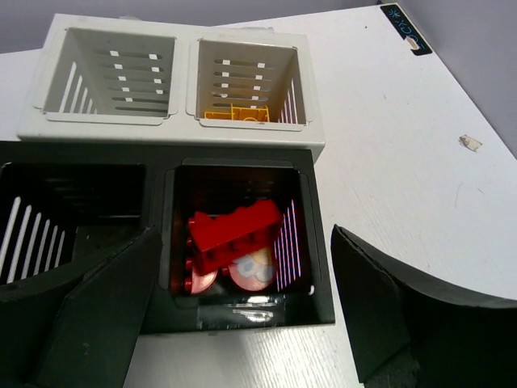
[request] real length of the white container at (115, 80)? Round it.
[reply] Around 0.18 meters
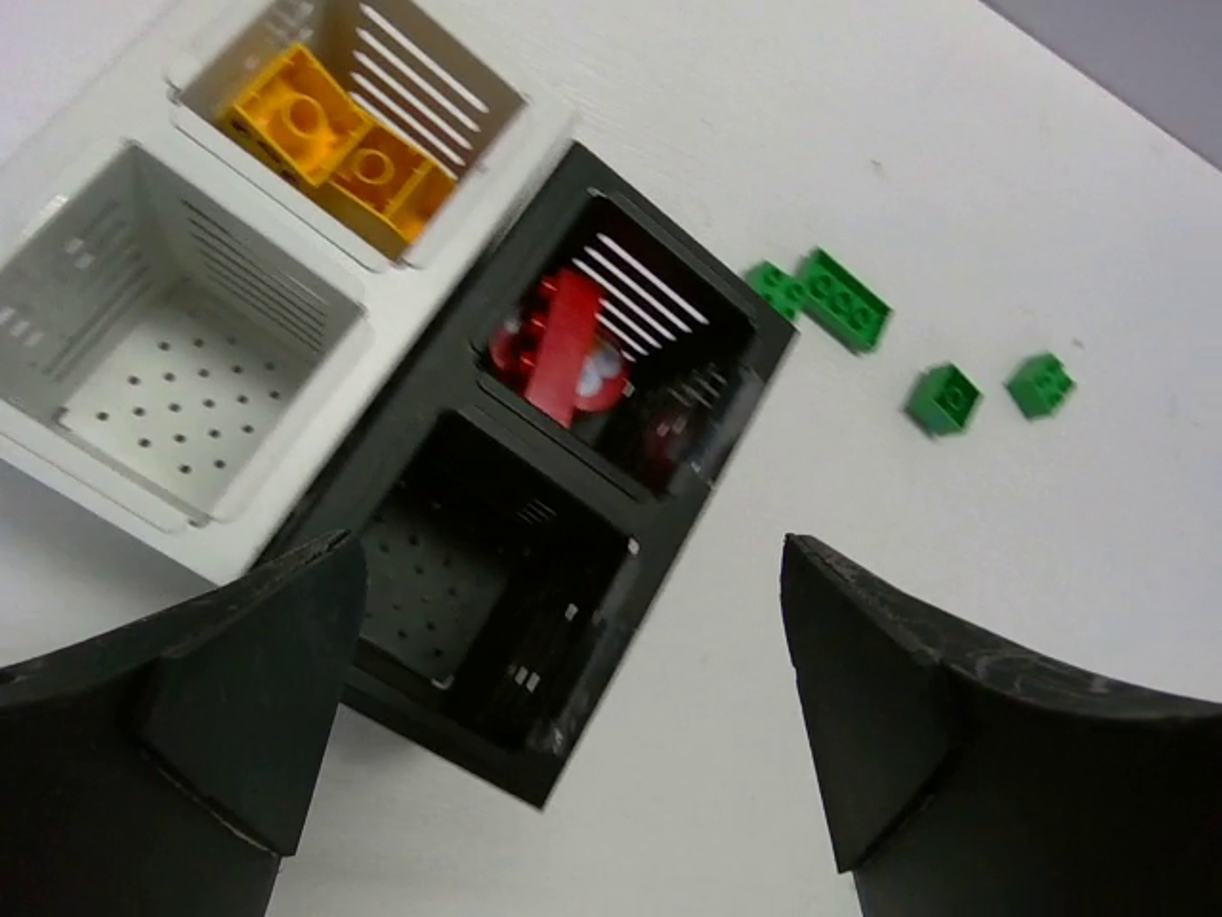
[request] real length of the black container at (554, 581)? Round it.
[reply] Around 0.19 meters
